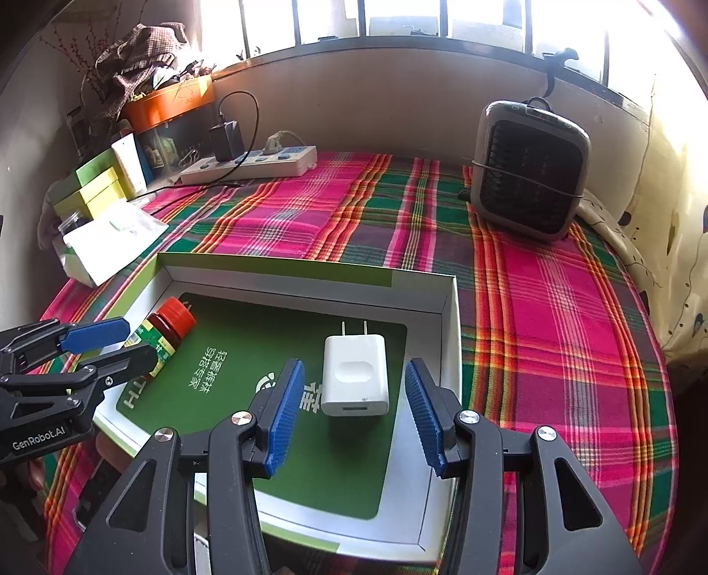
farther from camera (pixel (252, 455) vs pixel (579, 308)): pixel (579, 308)
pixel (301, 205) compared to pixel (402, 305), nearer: pixel (402, 305)
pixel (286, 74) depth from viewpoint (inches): 15.8
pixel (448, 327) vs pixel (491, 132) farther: pixel (491, 132)
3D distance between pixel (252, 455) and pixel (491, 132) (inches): 11.3
